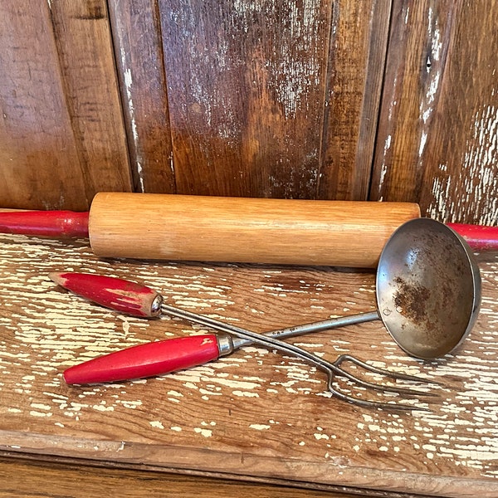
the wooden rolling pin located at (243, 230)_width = 4.6 cm
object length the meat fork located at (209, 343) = 27.3 cm
